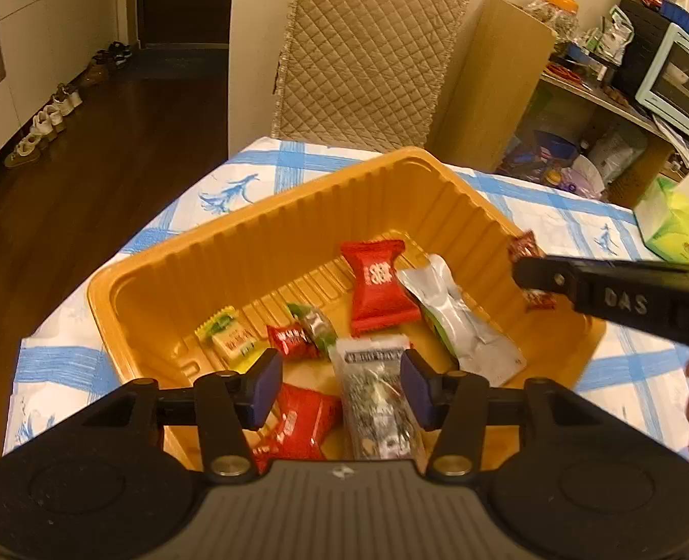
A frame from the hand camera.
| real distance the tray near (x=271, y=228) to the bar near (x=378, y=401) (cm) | 12 |
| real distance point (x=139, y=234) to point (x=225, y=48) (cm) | 263 |
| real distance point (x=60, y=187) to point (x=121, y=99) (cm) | 79 |
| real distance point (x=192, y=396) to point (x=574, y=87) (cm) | 96 |
